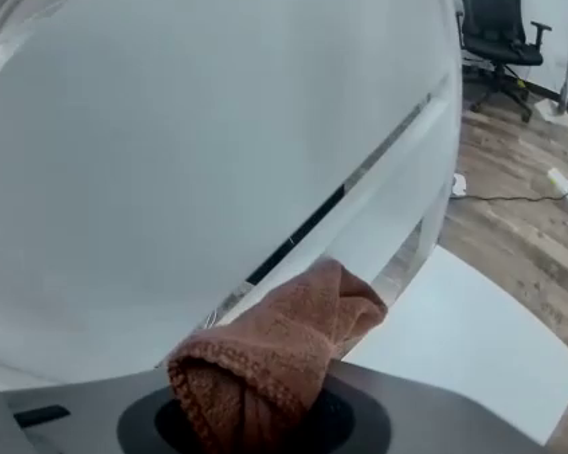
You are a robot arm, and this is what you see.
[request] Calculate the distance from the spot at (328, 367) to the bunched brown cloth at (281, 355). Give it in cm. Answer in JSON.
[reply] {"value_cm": 2.7}
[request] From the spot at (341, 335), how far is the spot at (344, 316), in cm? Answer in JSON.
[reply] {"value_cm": 1.1}
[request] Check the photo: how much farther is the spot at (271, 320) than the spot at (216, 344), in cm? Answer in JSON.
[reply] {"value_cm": 2.0}
